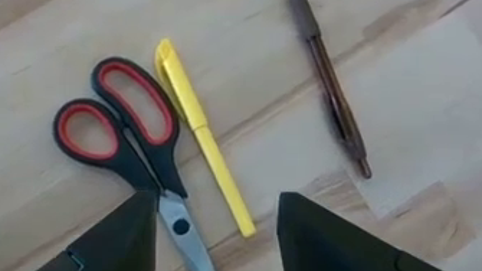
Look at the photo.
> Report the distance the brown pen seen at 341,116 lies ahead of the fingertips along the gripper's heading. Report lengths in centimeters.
19.3 cm ahead.
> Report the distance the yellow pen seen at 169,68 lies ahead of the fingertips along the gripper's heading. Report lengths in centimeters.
20.2 cm ahead.
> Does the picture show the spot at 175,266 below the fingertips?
Yes.
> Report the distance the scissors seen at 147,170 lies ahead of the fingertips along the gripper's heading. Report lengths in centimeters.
17.2 cm ahead.
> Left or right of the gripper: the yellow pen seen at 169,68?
Looks like left.
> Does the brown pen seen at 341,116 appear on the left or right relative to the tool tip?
Confirmed: right.
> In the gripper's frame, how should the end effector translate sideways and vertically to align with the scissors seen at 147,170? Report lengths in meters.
It's 0.028 m left and 0.070 m down in the gripper's frame.
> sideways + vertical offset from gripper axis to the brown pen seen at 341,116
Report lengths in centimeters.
You'd move 9.8 cm right and 4.0 cm down.
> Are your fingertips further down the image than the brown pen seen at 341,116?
Yes.
